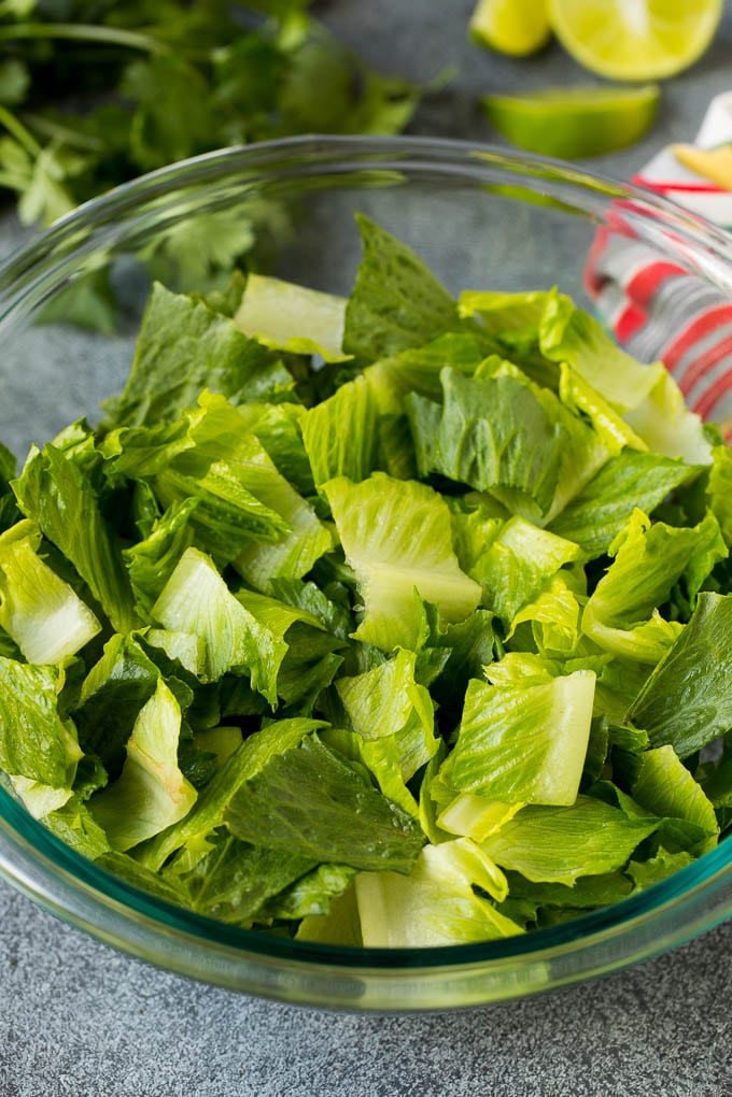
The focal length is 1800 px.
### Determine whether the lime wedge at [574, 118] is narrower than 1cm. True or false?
False

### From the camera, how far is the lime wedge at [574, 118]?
65cm

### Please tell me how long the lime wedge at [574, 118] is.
6cm

